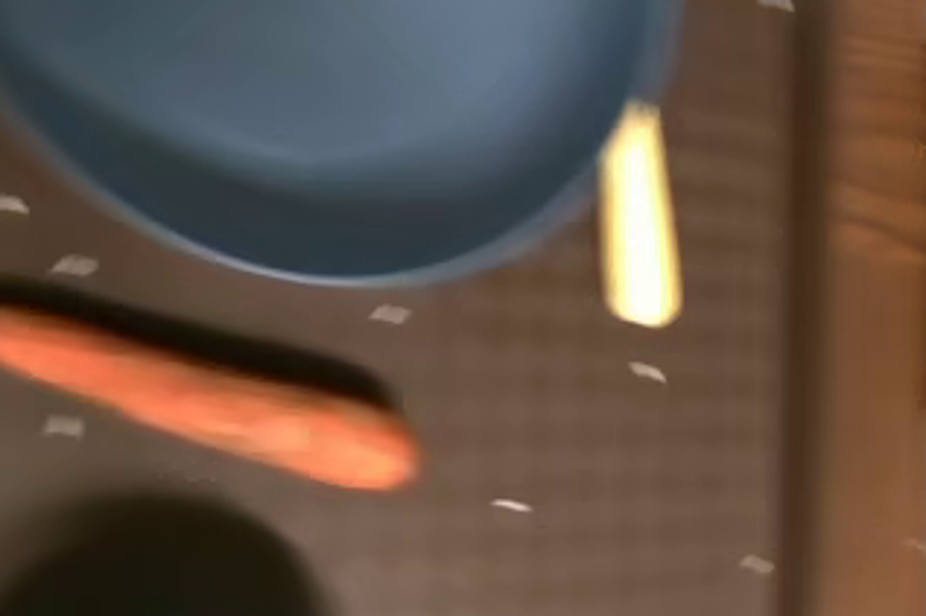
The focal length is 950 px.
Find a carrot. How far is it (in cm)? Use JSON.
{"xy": [273, 421], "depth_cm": 26.1}
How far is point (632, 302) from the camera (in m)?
0.330
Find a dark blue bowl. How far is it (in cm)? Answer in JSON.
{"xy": [331, 74], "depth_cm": 28.8}
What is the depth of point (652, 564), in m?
0.345
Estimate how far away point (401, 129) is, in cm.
29.6
